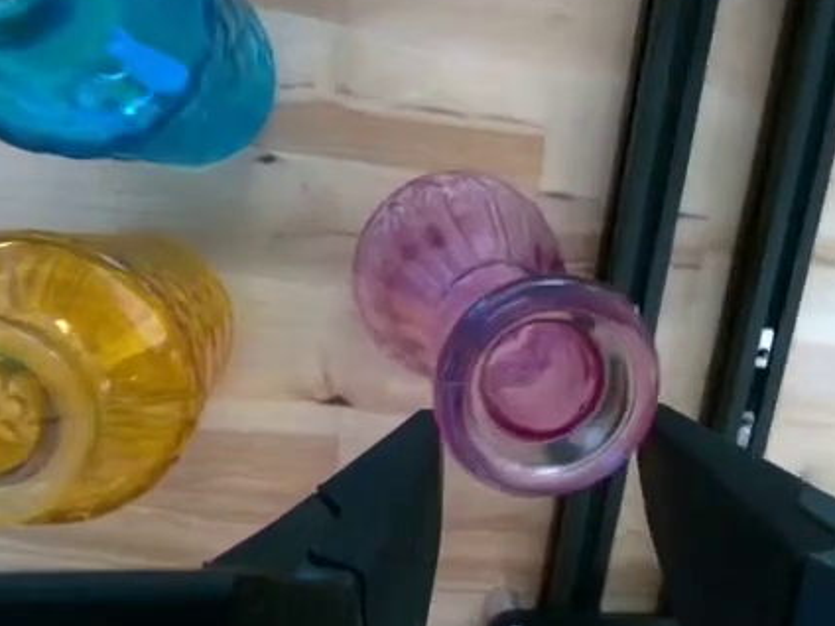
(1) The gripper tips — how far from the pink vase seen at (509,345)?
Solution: 21 mm
